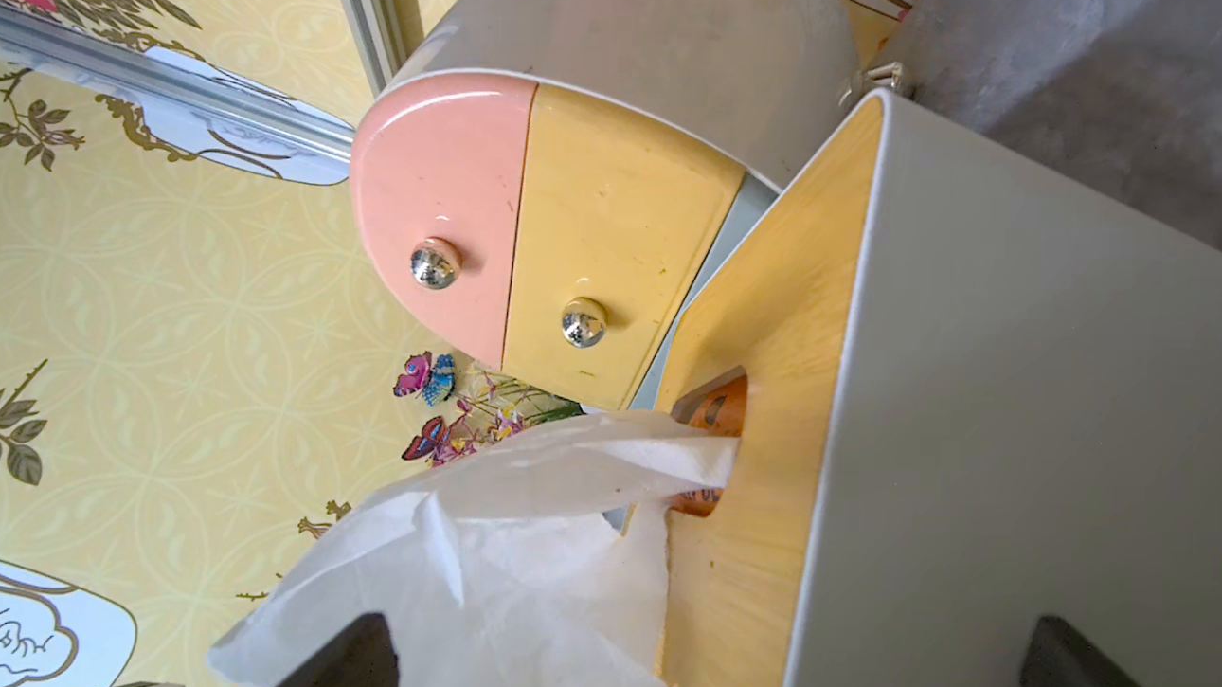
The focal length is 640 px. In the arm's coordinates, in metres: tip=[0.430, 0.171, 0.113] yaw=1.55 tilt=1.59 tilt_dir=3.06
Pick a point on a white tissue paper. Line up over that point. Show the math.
White tissue paper: at (497, 610)
Spot straight below the gripper: (760, 666)
Gap right in the picture ≈ -0.038 m
Gap up in the picture ≈ 0.026 m
Picture right, in the arm's axes = (cos(yaw), sin(yaw)) = (cos(1.55), sin(1.55)) = (0.021, 1.000)
Picture up, in the arm's axes = (-sin(yaw), cos(yaw)) = (-1.000, 0.021)
Move = gap right × picture right + gap up × picture up = -0.038 × (0.021, 1.000) + 0.026 × (-1.000, 0.021) = (-0.027, -0.037) m
Target = tip + move = (0.430, 0.171) + (-0.027, -0.037) = (0.403, 0.134) m
Distance to move = √((-0.027)² + (-0.037)²) = 0.046 m
Lined up before the move (within 0.02 m)? 0.046 ≥ 0.02, so no
